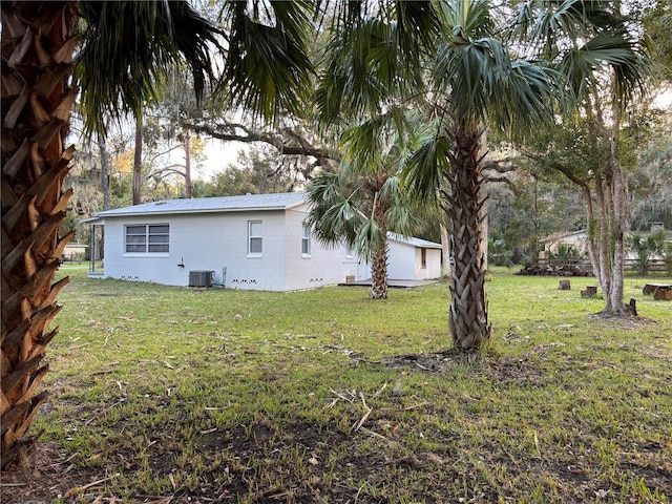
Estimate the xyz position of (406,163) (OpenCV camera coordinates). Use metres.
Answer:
(0.95, -1.19, 5.48)

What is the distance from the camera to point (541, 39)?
4621 millimetres

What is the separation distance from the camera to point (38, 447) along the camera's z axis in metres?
2.73

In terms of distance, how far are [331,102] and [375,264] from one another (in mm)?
7059

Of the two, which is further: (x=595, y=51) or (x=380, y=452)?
(x=595, y=51)

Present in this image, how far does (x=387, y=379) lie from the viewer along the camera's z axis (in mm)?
4238

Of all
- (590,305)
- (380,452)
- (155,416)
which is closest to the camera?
(380,452)

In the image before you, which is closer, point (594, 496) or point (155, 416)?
point (594, 496)

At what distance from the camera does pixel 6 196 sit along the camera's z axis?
6.77 ft

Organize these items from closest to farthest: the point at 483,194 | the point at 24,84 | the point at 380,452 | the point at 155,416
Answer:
the point at 24,84 < the point at 380,452 < the point at 155,416 < the point at 483,194

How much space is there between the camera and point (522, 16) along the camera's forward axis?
4.69m

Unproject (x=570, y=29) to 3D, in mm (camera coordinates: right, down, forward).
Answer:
(2541, -2405, 4406)

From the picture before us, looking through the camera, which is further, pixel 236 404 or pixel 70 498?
pixel 236 404

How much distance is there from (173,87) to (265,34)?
1.24m

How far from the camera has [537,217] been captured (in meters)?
24.1

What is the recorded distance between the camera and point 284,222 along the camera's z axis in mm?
13062

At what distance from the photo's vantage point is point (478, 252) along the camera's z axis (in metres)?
5.02

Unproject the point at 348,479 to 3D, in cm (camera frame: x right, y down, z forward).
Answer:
(7, 138, 247)

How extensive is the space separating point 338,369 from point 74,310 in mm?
6859

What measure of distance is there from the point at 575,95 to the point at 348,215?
18.6 ft

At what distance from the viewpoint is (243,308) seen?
938cm

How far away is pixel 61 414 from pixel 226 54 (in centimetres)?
323

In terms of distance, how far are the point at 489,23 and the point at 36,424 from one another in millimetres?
6067
